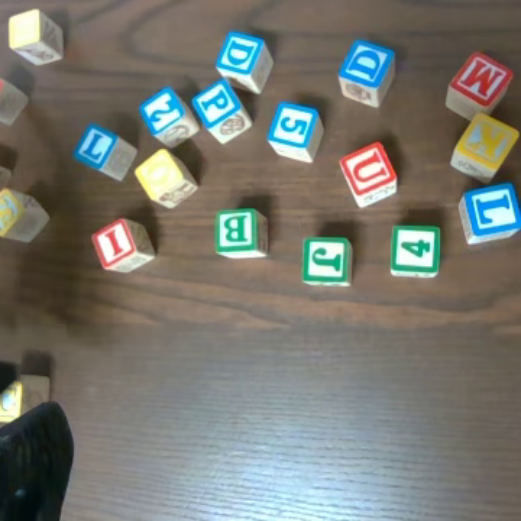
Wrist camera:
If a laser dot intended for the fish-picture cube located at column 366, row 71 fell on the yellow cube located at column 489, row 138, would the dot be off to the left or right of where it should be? Right.
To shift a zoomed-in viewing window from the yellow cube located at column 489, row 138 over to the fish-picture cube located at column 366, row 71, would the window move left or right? Left.
